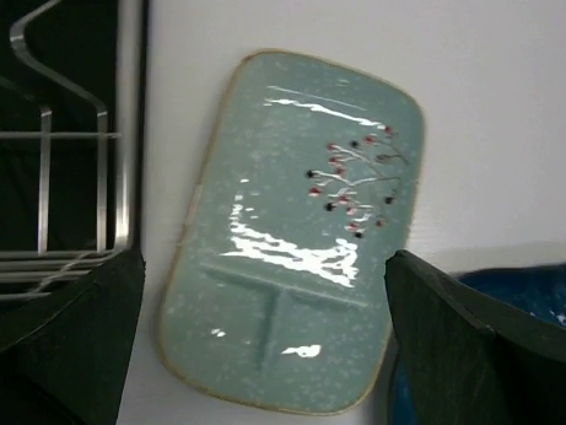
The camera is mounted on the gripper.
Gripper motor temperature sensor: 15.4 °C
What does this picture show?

A pale blue-green divided plate lies on a white surface between two dark gripper fingers, with a metal wire rack on the left and a shiny blue object on the right.

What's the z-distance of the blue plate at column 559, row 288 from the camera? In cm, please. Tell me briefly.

About 31.4 cm.

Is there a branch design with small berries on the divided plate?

Yes, the plate has a branch design with small red and dark berries.

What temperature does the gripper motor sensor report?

15.4 °C

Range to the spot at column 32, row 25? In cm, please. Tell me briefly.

Around 28.8 cm.

